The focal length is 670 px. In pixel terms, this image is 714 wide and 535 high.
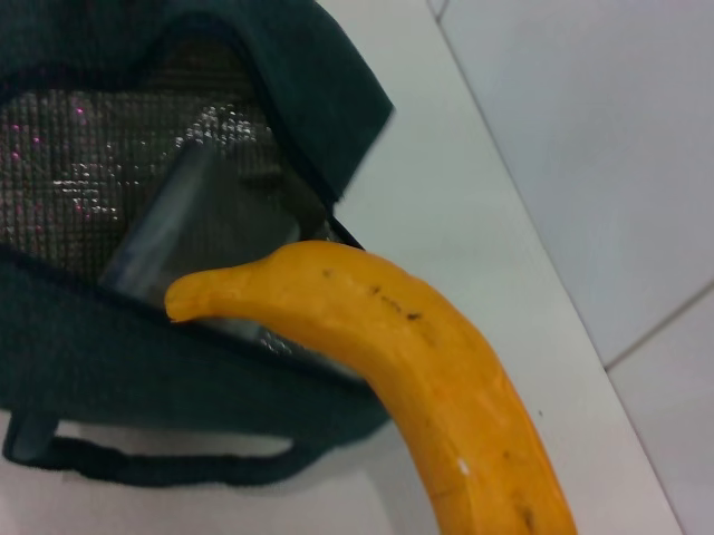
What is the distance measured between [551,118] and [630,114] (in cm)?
7.2

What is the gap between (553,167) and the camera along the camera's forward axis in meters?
0.490

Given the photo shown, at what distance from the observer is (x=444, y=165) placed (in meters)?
0.545

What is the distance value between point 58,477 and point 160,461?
44 millimetres

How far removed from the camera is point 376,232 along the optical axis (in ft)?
1.563

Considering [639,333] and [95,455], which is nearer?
[95,455]

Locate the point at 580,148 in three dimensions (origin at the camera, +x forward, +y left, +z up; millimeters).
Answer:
(464, -148, 83)

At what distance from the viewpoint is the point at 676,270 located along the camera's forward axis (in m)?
0.408

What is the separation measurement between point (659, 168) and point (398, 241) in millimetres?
173

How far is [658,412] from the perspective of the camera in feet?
1.430

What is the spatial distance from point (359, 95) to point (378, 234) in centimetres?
22.8

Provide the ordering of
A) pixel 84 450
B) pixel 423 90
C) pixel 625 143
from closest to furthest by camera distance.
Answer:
pixel 84 450
pixel 625 143
pixel 423 90

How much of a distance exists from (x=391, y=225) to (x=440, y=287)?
0.057 meters

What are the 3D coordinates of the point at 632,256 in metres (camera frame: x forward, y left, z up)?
(0.436, -0.172, 0.008)

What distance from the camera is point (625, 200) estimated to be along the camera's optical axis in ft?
1.428

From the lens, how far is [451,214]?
0.515 metres

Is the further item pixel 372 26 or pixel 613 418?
pixel 372 26

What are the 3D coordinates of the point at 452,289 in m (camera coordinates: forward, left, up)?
(0.473, -0.062, -0.014)

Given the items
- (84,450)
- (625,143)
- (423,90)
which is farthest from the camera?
(423,90)

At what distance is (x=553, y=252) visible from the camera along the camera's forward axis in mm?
500

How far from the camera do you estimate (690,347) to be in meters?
0.408
